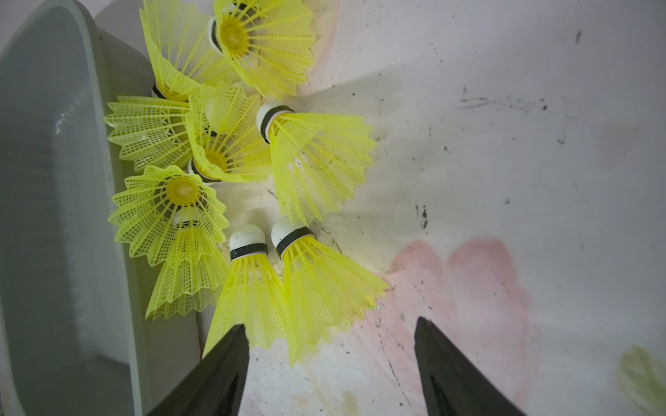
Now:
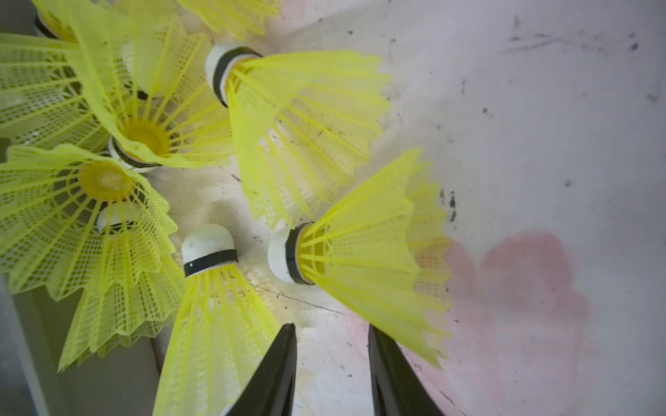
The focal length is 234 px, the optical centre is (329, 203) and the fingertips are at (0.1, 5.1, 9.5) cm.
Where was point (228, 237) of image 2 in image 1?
[261, 235]
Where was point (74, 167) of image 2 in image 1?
[166, 180]
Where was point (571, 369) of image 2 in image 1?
[522, 352]
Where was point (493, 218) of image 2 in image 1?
[454, 226]
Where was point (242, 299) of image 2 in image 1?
[268, 279]
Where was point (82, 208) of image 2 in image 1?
[166, 208]
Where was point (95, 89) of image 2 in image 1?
[193, 132]
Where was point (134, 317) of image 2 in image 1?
[195, 284]
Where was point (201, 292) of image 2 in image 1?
[241, 271]
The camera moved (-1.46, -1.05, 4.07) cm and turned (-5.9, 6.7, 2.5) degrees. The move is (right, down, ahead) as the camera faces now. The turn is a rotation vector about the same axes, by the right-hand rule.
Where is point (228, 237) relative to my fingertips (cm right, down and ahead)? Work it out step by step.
Match in image 1: (261, 235)
Lens distortion: small
Corrected for the turn = (261, 235) rotated by (5.9, -6.7, -2.5) degrees = (232, 215)
Disparity in y = 215 - 237 = -22 px
Pixels from centre = 215 - 203 = 12 px
Depth = (focal length × move down - pixels from centre × move ahead) / disparity = (234 × (-1.05) - 12 × 4.07) / (-22) = (-245.7 - 48.84) / (-22) = -294.54 / (-22) = 13.4 cm
Right of the camera = (x - centre x) × depth / focal length = (228 - 329) × 13.4 / 234 = -5.8 cm
Down from the camera = (y - centre y) × depth / focal length = (237 - 203) × 13.4 / 234 = 1.9 cm
From the fingertips = (right, down, depth) - fingertips = (-5.8, 1.9, 13.4) - (0.1, 5.1, 9.5) = (-5.9, -3.2, 3.9) cm
Between the fingers? no
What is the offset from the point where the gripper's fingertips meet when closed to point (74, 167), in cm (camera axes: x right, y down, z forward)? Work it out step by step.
Match in image 1: (166, 180)
Lens distortion: small
Corrected for the turn = (166, 180) rotated by (5.9, -6.7, -2.5) degrees = (117, 160)
Disparity in x = 117 - 74 = 43 px
Pixels from centre = 117 - 329 = -212 px
Depth = (focal length × move right - pixels from centre × move ahead) / disparity = (234 × (-1.46) - (-212) × 4.07) / 43 = (-341.64 - (-862.84)) / 43 = 521.2 / 43 = 12.1 cm
Right of the camera ≈ -13.3 cm
Down from the camera ≈ -1.7 cm
From the fingertips = (right, down, depth) - fingertips = (-13.3, -1.7, 12.1) - (0.1, 5.1, 9.5) = (-13.4, -6.8, 2.6) cm
Between the fingers? no
